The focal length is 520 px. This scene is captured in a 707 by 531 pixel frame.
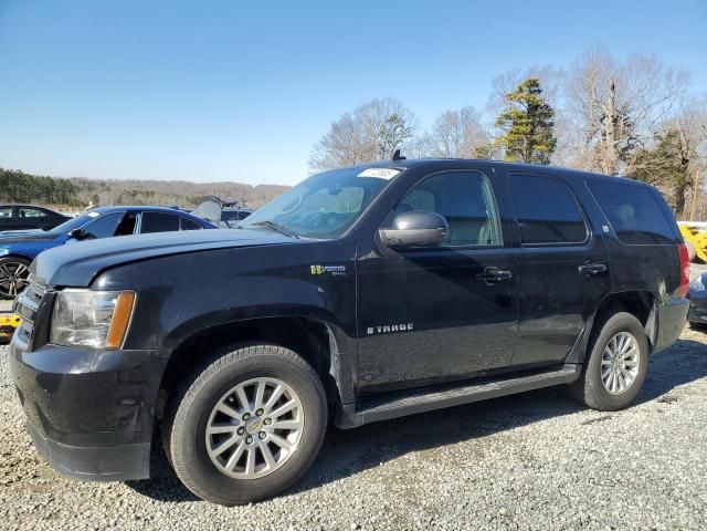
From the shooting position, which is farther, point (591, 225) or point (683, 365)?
point (683, 365)

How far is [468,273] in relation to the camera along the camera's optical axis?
3381 millimetres

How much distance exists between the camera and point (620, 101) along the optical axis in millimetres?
40875

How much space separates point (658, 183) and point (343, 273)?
161ft

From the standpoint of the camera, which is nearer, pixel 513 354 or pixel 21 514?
pixel 21 514

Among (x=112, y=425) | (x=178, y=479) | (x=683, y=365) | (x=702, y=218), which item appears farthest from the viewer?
(x=702, y=218)

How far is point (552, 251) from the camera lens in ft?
12.6

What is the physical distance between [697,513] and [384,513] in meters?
1.69

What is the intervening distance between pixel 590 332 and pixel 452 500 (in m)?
2.03

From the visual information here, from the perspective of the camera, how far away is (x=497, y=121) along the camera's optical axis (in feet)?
145

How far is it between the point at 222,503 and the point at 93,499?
0.69m

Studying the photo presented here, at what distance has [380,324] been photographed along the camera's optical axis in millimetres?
3057

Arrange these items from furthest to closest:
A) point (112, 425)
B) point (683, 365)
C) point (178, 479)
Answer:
point (683, 365)
point (178, 479)
point (112, 425)

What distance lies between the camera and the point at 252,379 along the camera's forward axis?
272 cm

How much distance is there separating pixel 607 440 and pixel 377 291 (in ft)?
6.98

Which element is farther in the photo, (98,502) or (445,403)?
(445,403)

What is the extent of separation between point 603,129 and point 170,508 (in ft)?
149

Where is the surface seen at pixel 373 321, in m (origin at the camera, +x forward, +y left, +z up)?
(3.03, -0.12, -0.33)

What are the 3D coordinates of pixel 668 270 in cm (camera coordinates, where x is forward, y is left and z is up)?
(467, -284, -4)

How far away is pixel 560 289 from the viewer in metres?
3.85

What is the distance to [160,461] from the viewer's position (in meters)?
3.21

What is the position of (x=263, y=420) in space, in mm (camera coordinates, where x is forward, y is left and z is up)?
(2775, 482, -831)

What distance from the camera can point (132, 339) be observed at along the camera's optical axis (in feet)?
7.91
